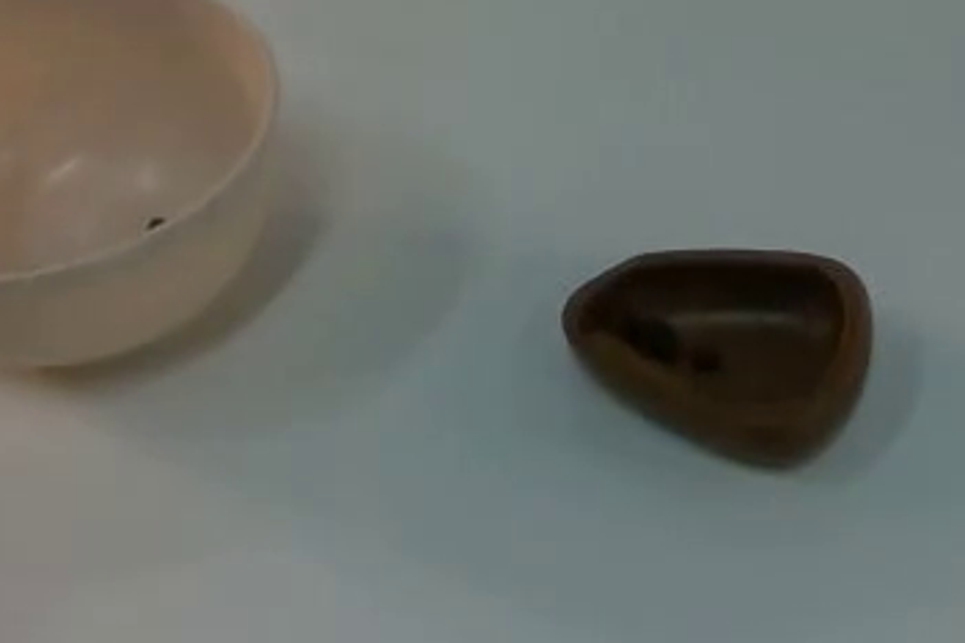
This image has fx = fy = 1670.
Give your best guess for how wide the cup near (721,347) is. A rough figure will do. Answer: About 0.09 m across.
Compute the norm of the vector from the bowl near (48,160) to the cup near (721,347). A rough figure will do. Answer: Straight line: 0.24 m.
